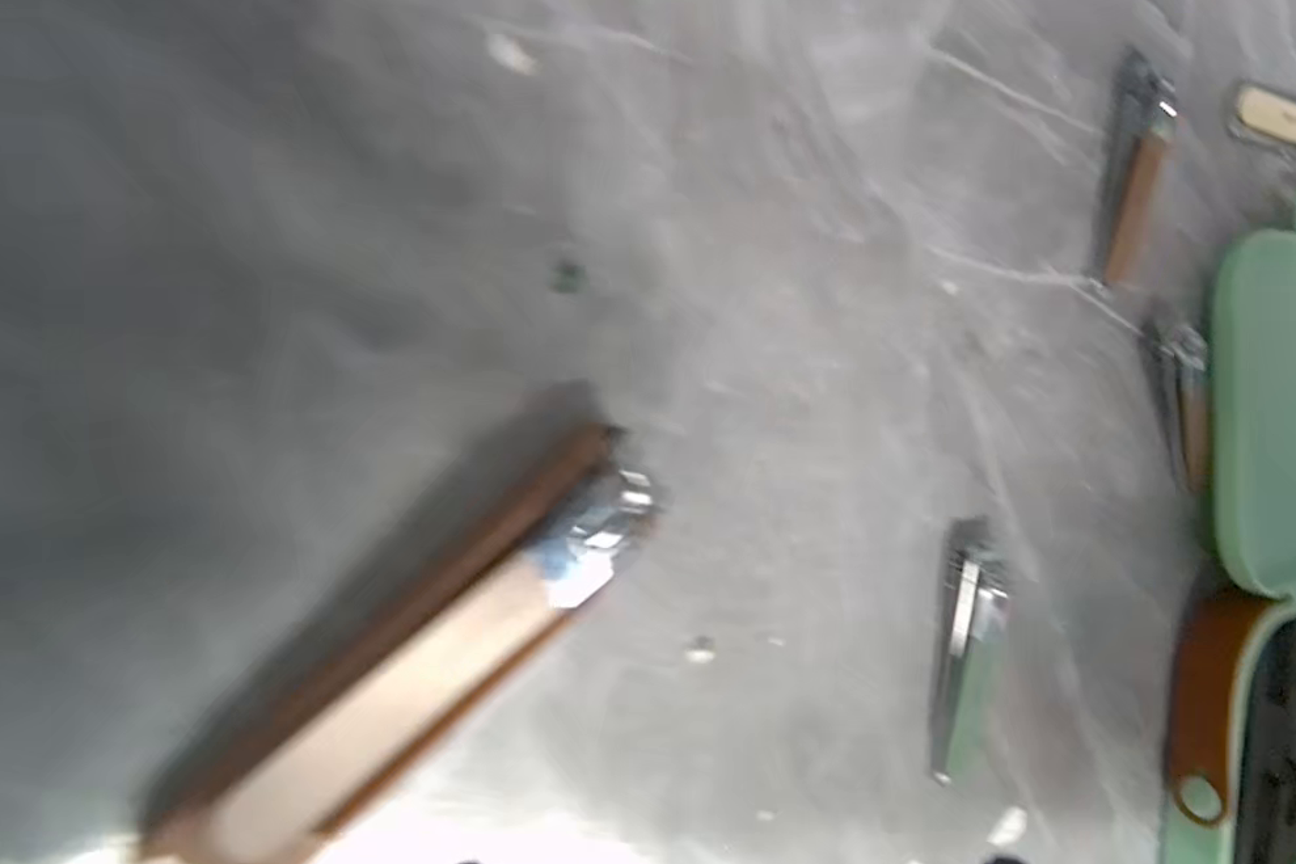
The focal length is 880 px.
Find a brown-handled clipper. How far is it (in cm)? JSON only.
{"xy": [443, 644], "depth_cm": 12.9}
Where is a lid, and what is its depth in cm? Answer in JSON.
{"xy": [1290, 306], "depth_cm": 29.5}
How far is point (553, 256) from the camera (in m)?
0.144
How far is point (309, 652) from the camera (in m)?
0.127
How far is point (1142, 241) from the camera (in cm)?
24.3
